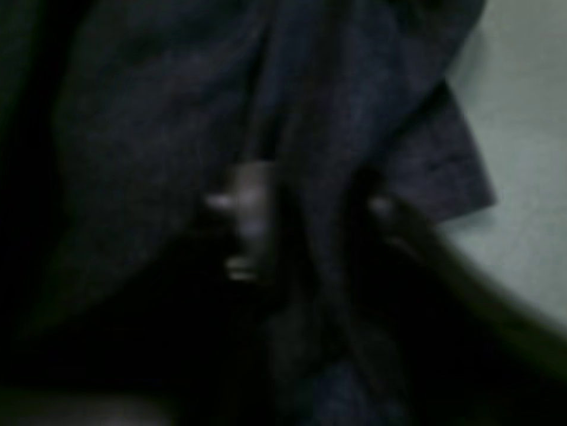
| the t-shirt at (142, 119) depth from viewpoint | 4.8 in. |
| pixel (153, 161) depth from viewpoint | 4.7 in. |
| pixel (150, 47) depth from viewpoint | 4.8 in. |
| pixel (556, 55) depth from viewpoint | 4.7 in. |
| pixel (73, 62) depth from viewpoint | 5.0 in. |
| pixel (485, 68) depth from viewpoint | 4.8 in. |
